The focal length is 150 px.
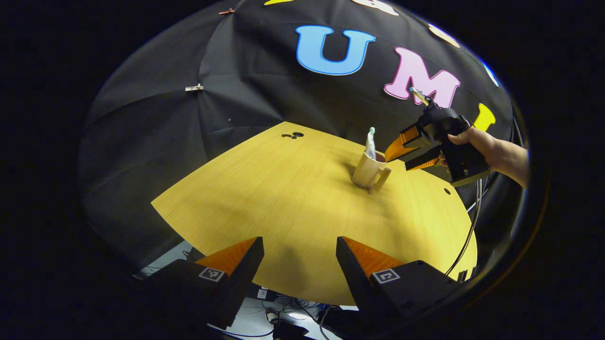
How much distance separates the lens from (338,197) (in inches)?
14.96

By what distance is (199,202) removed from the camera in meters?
0.275

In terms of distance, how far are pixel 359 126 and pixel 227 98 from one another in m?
0.655

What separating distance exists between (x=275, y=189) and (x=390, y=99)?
24.04 inches

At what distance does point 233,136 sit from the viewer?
2.324 ft

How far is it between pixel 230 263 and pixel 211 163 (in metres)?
0.389

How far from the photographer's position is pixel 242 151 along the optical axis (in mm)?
474

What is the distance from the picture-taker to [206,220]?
245 mm

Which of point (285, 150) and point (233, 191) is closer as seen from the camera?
point (233, 191)

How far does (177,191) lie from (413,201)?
27.78 inches

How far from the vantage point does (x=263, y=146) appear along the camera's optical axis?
528 mm

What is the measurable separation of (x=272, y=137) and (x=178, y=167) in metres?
0.514

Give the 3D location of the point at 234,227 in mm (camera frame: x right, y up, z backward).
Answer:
(-129, -116, -252)

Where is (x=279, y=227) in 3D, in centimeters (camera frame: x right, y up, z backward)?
(-4.5, -11.8, -27.6)

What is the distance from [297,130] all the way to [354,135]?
11.07 inches

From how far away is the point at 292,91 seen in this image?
0.602 m

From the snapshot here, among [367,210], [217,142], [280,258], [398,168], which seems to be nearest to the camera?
[280,258]

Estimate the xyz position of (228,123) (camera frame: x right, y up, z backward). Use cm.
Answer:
(-37.4, 29.0, -65.9)

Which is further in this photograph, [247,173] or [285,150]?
[285,150]

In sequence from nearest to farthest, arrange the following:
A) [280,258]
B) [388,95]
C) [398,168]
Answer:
[280,258] → [388,95] → [398,168]

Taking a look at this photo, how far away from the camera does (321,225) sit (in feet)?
0.978

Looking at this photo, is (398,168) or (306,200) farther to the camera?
(398,168)

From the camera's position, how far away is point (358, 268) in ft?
0.278
